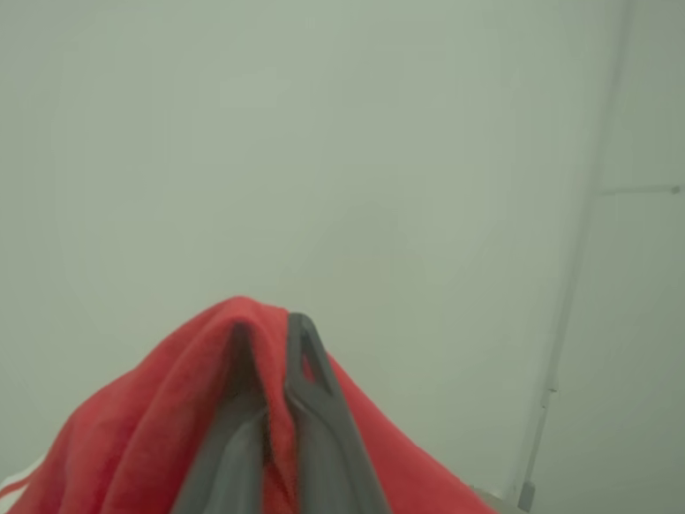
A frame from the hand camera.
depth of the spot at (179,68)
(A) 92.1cm
(B) 63.1cm
(C) 134.3cm
B
What's the distance to the spot at (56,281) from the camera position?
(A) 32.6cm
(B) 58.2cm
B
How far apart, point to point, are the spot at (216,259) and the spot at (56,281)?
(A) 45.5cm
(B) 23.5cm
B
Farther one, the spot at (216,259) or the spot at (611,6)?
(A) the spot at (611,6)
(B) the spot at (216,259)
A
what's the real distance the spot at (273,159) to the spot at (611,6)
(A) 138.9cm
(B) 78.3cm
B
Estimate the distance from the camera to the spot at (273,159).
(A) 114.1cm
(B) 69.5cm
B
